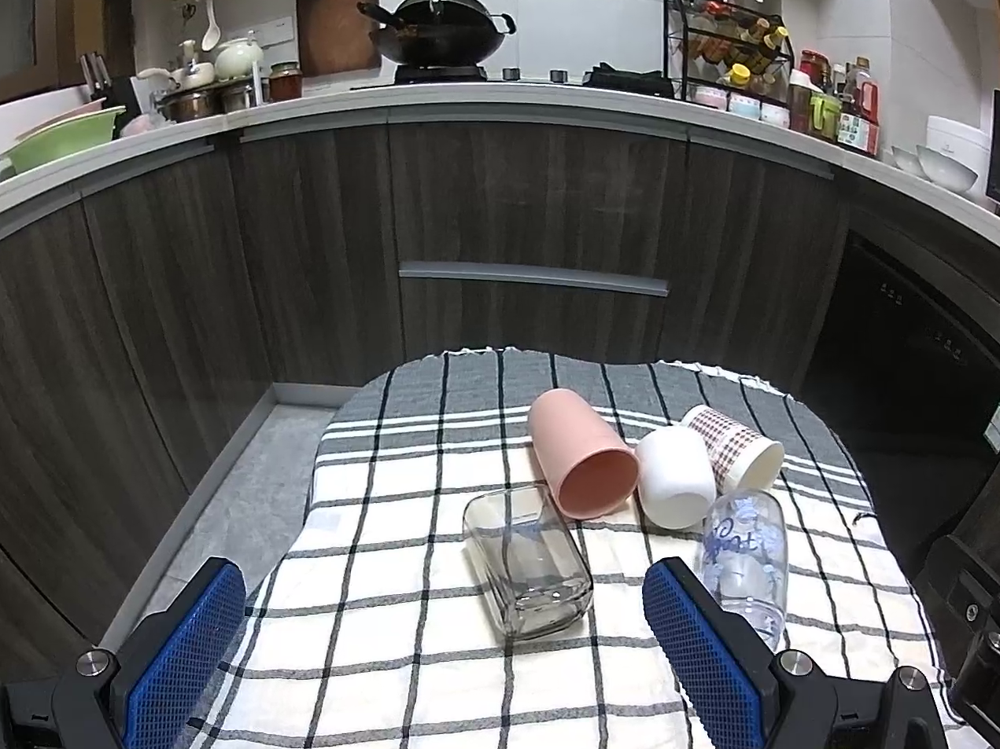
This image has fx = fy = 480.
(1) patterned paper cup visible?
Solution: Yes.
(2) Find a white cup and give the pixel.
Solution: [675, 475]
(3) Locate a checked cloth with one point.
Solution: [418, 724]
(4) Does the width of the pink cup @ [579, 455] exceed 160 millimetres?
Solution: No.
